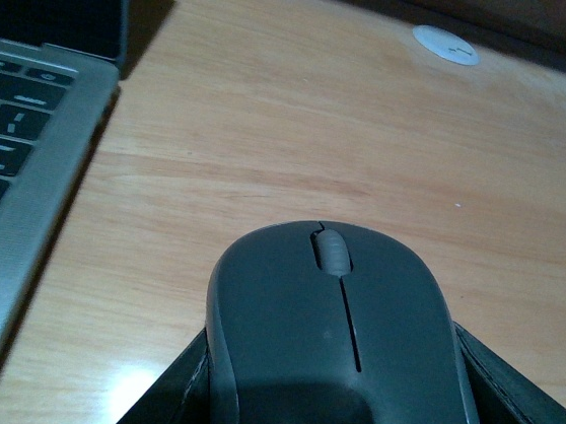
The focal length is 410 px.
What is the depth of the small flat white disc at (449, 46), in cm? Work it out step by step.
Physical span ≈ 7.3 cm
Endpoints: (412, 28), (479, 61)
Span in the image = √((479 − 412)² + (61 − 28)²) = 75 px
Distance = focal length × physical span / span in the image = 410 × 7.3 / 75 = 39.9 cm
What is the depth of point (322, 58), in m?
0.300
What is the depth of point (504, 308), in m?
0.175
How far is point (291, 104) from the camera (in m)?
0.241
